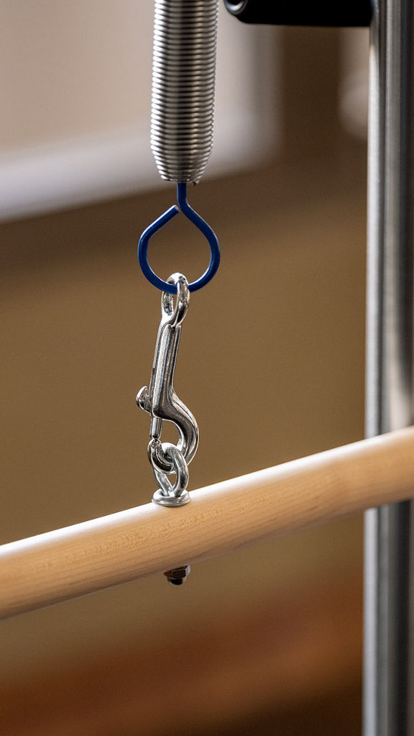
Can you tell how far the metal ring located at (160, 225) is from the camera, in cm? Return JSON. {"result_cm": 59.1}
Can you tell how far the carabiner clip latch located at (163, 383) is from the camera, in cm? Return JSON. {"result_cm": 58.8}
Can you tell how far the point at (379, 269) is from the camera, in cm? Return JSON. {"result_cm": 68.3}
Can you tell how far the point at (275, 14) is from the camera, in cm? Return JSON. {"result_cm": 63.1}
